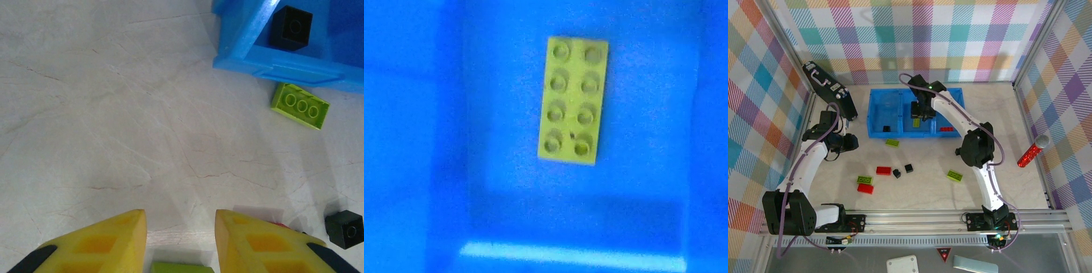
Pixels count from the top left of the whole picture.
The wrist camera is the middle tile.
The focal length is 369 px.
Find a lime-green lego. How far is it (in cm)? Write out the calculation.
Position in the image: (574, 101)
Endpoints: (565, 160), (579, 37)
Apparent size = sqrt((579 - 565)^2 + (160 - 37)^2) = 124 px
True size: about 6.4 cm
Distance from the camera = focal length * true size / apparent size = 369 * 6.4 / 124 = 19.0 cm
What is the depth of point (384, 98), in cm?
14.2
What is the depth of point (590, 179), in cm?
20.7
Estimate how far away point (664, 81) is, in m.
0.19
